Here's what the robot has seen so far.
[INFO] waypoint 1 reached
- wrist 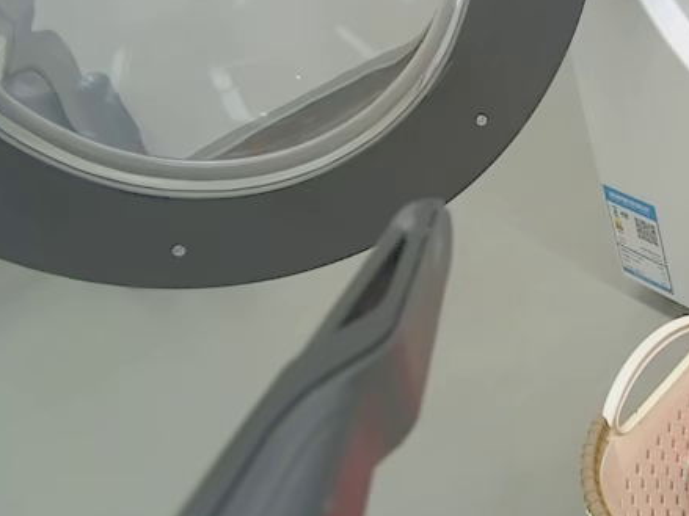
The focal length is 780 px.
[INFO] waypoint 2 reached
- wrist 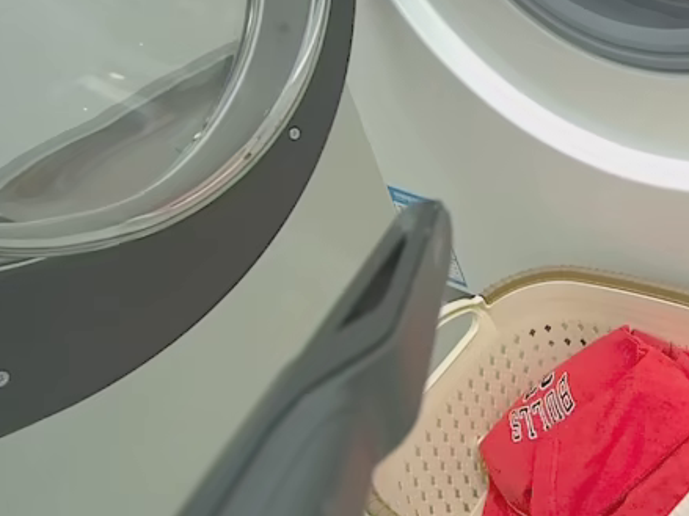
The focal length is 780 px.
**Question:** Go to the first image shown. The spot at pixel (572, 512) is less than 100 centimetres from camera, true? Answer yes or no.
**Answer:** Yes.

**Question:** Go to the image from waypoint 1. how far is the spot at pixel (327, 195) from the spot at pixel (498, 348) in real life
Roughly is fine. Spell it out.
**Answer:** Thirty-four centimetres.

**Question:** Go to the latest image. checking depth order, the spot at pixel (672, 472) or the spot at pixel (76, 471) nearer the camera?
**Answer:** The spot at pixel (672, 472).

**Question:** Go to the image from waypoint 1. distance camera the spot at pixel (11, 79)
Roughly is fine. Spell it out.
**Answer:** Forty-four centimetres.

